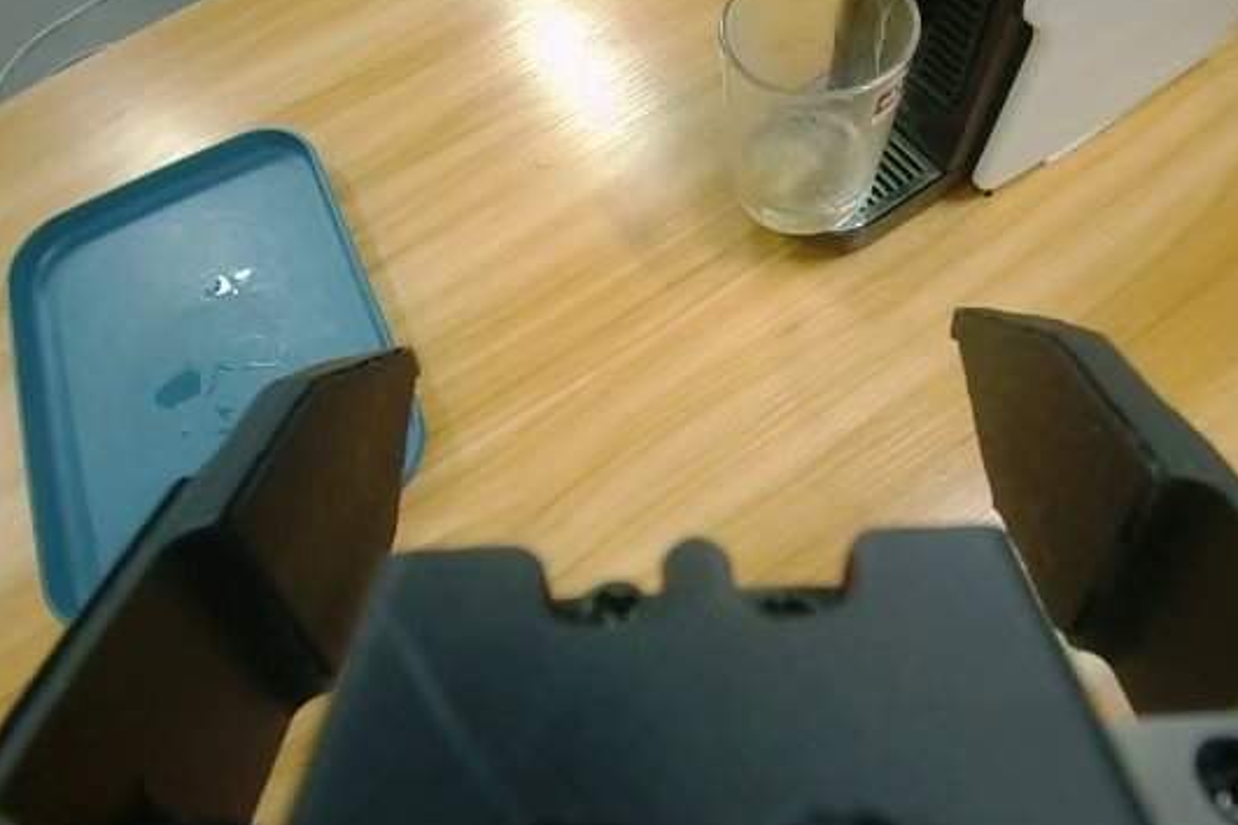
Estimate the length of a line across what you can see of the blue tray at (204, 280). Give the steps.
Real size ≈ 18.7 cm
Edges: (23, 450), (327, 189)
Apparent size = √((327 - 23)² + (450 - 189)²) = 401 px
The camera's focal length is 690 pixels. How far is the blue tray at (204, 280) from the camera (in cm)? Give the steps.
Depth = focal length × real size / apparent size = 690 × 18.7 / 401 = 32.2 cm
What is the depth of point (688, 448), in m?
0.306
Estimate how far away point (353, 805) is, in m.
0.043
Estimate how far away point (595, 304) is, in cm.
33.8
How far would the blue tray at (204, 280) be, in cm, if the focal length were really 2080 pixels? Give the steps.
Depth = focal length × real size / apparent size = 2080 × 18.7 / 401 = 97.0 cm
